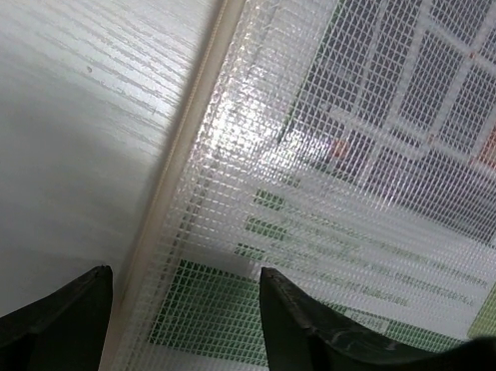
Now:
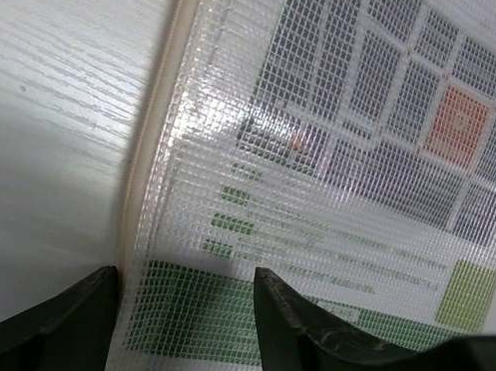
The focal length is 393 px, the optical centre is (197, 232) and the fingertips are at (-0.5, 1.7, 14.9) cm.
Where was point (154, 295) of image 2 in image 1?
[178, 294]
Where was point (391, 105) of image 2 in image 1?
[446, 111]
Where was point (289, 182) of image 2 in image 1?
[328, 188]
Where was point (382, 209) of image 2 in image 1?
[423, 221]
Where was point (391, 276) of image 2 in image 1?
[425, 289]
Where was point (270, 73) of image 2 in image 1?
[315, 75]
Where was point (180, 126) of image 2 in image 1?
[218, 126]
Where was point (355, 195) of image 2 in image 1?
[396, 205]
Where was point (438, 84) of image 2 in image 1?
out of view
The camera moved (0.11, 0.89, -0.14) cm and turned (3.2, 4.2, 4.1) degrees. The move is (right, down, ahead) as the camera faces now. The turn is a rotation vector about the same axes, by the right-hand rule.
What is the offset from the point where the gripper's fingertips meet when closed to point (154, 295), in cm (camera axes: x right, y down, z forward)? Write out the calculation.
In image 1: (178, 294)
Lens distortion: small
Corrected for the turn = (178, 294) rotated by (-3.2, -4.2, -4.1) degrees = (154, 319)
Disparity in y = 319 − 295 = 24 px
Pixels from centre = 319 − 232 = 87 px
Depth = (focal length × move down − pixels from centre × move ahead) / disparity = (393 × 0.89 − 87 × (-0.14)) / 24 = (349.77 − (-12.18)) / 24 = 361.95 / 24 = 15.1 cm
Right of the camera = (x − centre x) × depth / focal length = (154 − 197) × 15.1 / 393 = -1.7 cm
Down from the camera = (y − centre y) × depth / focal length = (295 − 232) × 15.1 / 393 = 2.4 cm
From the fingertips = (right, down, depth) − fingertips = (-1.7, 2.4, 15.1) − (-0.5, 1.7, 14.9) = (-1.2, 0.7, 0.2) cm
Between the fingers? yes
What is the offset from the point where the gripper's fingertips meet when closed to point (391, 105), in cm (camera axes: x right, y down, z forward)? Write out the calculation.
In image 1: (446, 111)
Lens distortion: small
Corrected for the turn = (446, 111) rotated by (-3.2, -4.2, -4.1) degrees = (396, 124)
Disparity in y = 124 − 105 = 19 px
Pixels from centre = 124 − 232 = -108 px
Depth = (focal length × move down − pixels from centre × move ahead) / disparity = (393 × 0.89 − (-108) × (-0.14)) / 19 = (349.77 − 15.12) / 19 = 334.65 / 19 = 17.6 cm
Right of the camera ≈ 8.8 cm
Down from the camera ≈ -5.8 cm
From the fingertips = (right, down, depth) − fingertips = (8.8, -5.8, 17.6) − (-0.5, 1.7, 14.9) = (9.3, -7.5, 2.7) cm
Between the fingers? no
